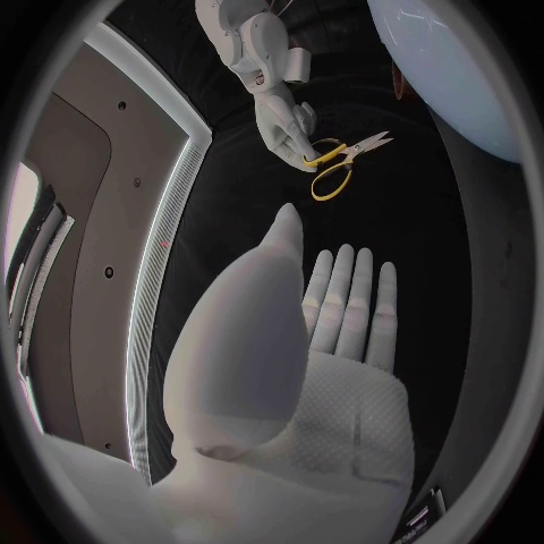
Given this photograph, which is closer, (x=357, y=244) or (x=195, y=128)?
(x=357, y=244)

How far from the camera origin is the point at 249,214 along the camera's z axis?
804 millimetres

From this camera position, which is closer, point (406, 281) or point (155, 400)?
point (406, 281)

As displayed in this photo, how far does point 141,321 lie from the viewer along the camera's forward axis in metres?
1.015

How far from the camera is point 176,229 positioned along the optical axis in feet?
4.078

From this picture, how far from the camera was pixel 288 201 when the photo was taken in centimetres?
69.4

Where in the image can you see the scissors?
(340, 164)

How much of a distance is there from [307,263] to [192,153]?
1.462 m

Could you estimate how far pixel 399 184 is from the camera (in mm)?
443

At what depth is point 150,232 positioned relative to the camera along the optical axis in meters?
1.045

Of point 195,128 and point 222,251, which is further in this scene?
point 195,128

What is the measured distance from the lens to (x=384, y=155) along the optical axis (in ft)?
1.594

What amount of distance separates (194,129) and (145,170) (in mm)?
587

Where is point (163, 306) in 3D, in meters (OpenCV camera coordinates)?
(-0.934, 0.231, 1.090)

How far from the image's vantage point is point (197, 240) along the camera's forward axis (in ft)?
3.331

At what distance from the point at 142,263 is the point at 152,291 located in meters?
0.220

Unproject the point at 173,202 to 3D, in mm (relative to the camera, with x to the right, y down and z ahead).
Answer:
(-929, -524, 1188)

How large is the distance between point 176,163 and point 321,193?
1.340m

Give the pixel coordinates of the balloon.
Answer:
[459, 62]
